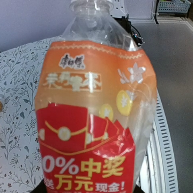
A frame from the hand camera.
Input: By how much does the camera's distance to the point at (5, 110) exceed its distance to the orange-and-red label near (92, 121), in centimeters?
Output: 43.2
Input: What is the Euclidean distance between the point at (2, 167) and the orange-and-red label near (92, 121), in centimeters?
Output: 51.5
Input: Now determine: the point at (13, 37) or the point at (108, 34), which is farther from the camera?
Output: point at (13, 37)
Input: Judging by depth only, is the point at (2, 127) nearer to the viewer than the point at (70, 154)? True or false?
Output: False
